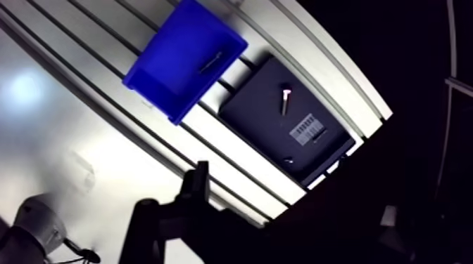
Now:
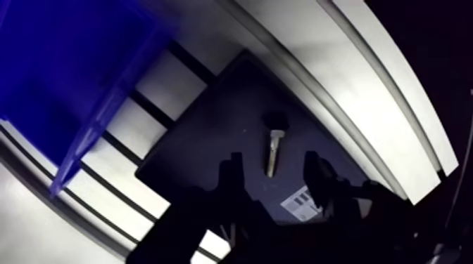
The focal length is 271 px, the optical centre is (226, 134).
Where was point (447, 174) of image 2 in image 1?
[386, 119]
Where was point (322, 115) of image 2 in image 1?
[307, 85]
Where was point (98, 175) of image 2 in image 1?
[184, 124]
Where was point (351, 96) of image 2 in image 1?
[321, 75]
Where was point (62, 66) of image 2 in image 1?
[172, 60]
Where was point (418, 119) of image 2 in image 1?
[360, 86]
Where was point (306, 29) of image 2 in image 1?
[298, 44]
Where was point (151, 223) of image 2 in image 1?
[215, 153]
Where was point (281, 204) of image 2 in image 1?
[290, 133]
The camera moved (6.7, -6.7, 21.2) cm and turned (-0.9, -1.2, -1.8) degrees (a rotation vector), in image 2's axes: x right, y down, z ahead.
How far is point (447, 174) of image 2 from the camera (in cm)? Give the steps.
Same point in image 1: (386, 119)
Lens distortion: too large to triangulate
Depth by eye ≈ 21.6 cm
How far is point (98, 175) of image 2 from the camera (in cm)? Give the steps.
Same point in image 1: (184, 124)
Lens distortion: too large to triangulate
Depth by eye ≈ 24.8 cm
